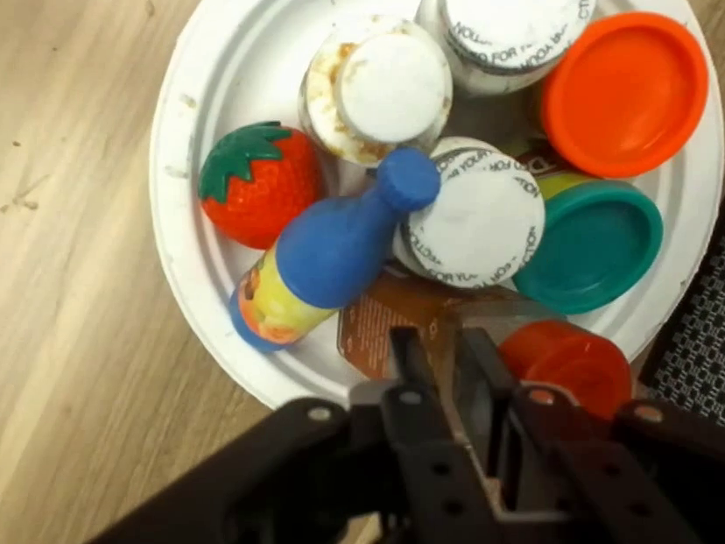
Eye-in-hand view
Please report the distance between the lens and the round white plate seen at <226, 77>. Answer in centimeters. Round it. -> ~23 cm
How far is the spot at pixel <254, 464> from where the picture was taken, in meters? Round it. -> ~0.10 m
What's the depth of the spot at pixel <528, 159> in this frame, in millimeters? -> ~240 mm
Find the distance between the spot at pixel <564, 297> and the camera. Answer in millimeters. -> ~231 mm
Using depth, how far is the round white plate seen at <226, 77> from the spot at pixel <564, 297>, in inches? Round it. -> ~6 in
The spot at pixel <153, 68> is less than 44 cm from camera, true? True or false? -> true
